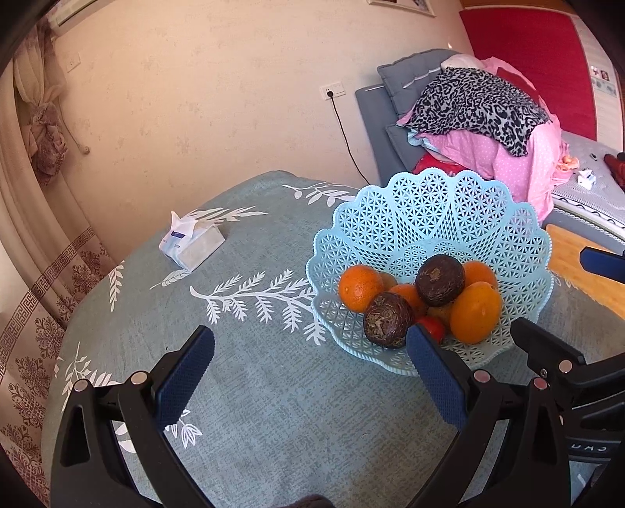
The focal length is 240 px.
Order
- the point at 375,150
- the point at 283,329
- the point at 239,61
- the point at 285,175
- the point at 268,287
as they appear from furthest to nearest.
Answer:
the point at 375,150 → the point at 239,61 → the point at 285,175 → the point at 268,287 → the point at 283,329

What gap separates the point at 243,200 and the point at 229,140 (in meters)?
0.74

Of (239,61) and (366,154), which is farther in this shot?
(366,154)

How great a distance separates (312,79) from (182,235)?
1258 mm

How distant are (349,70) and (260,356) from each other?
1.65m

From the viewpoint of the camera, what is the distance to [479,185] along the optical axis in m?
0.20

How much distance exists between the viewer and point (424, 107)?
3.695ft

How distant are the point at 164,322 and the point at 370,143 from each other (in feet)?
5.14

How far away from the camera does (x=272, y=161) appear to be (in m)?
1.22

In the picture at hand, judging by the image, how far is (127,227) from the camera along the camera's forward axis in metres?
0.94

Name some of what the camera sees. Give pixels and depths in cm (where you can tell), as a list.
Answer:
- red tomato (433, 328)
- teal leaf-print cloth (273, 410): 16.8 cm
- pale blue lattice basket (437, 219): 23.9 cm
- tissue box (192, 247): 37.2 cm

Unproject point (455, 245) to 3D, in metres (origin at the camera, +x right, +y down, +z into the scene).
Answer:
(0.153, -0.014, 0.219)

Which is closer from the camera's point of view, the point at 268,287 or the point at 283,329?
the point at 283,329

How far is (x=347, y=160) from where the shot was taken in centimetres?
144.6

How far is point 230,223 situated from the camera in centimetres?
46.8

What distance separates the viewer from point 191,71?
2.631ft

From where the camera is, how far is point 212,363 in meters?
0.22

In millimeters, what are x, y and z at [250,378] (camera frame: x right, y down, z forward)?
(-55, 111, 199)
